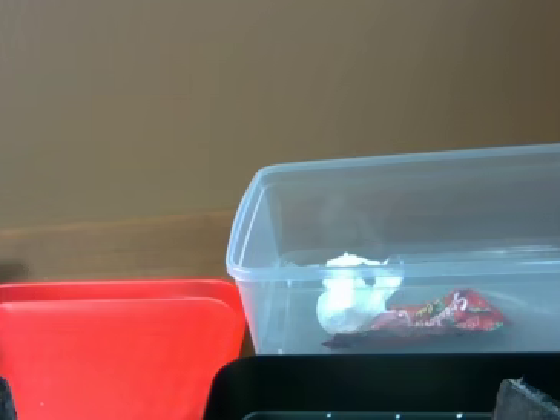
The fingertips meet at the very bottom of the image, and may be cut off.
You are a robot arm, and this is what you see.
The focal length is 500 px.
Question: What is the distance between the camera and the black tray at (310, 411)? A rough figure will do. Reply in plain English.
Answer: The range from the camera to the black tray at (310, 411) is 32 centimetres.

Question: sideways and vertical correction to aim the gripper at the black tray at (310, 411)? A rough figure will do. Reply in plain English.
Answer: The planar move that aligns the end effector with the black tray at (310, 411) is 4 centimetres right and 17 centimetres down.

